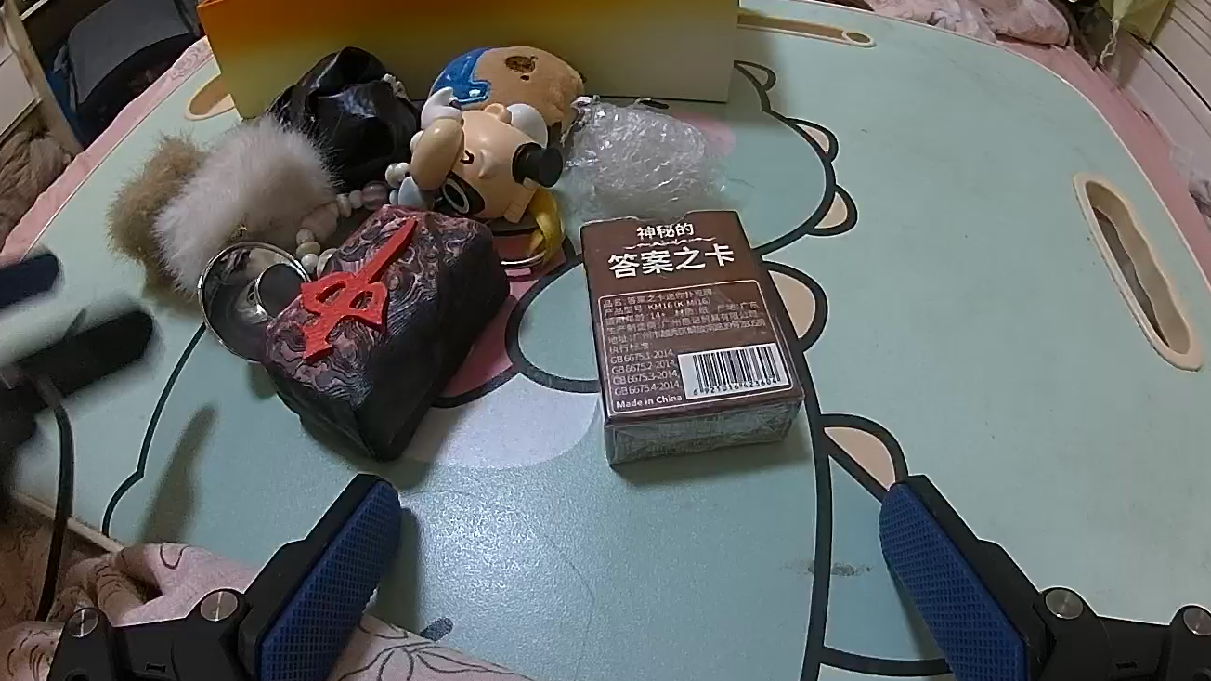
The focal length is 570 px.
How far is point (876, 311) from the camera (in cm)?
14.6
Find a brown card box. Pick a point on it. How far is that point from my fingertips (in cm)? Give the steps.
Where the fingertips would meet: pixel (641, 477), depth ≈ 12.9 cm
Brown card box: pixel (689, 327), depth ≈ 11.7 cm
Forward = object depth − fingertip depth = 11.7 − 12.9 = -1.2 cm
Right of the fingertips ≈ 1.0 cm
Down from the fingertips ≈ -3.5 cm
Distance = √(forward² + right² + down²) = √((-1.2)² + 1.0² + (-3.5)²) = 3.8 cm
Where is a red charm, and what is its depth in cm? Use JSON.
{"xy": [358, 297], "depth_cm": 11.3}
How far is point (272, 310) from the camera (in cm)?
12.6
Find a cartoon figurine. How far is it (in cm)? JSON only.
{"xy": [485, 157], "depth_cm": 14.0}
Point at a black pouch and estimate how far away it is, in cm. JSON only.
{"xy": [349, 102], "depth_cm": 14.6}
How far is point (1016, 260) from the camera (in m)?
0.158
